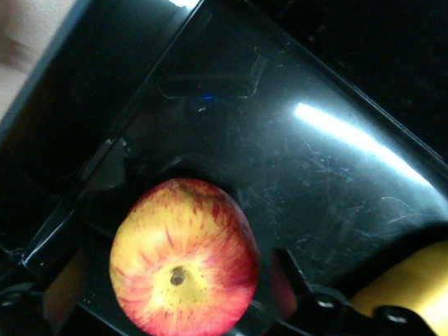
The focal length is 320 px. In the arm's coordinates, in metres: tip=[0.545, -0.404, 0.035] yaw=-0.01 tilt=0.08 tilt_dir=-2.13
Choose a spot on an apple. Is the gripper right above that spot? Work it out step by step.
Apple: at (183, 258)
Spot straight below the gripper: (177, 267)
Gap right in the image ~ 0.006 m
Gap up in the image ~ 0.020 m
Image right, in the arm's axes = (cos(yaw), sin(yaw)) = (cos(-0.01), sin(-0.01)) = (1.000, -0.010)
Image up, in the arm's axes = (-sin(yaw), cos(yaw)) = (0.010, 1.000)
Move = gap right * image right + gap up * image up = 0.006 * (1.000, -0.010) + 0.020 * (0.010, 1.000) = (0.006, 0.020) m
Goal = tip + move = (0.545, -0.404) + (0.006, 0.020) = (0.551, -0.384) m
Distance to move = sqrt(0.006**2 + 0.020**2) = 0.021 m
Lined up (within 0.02 m)? 0.021 >= 0.02, so no
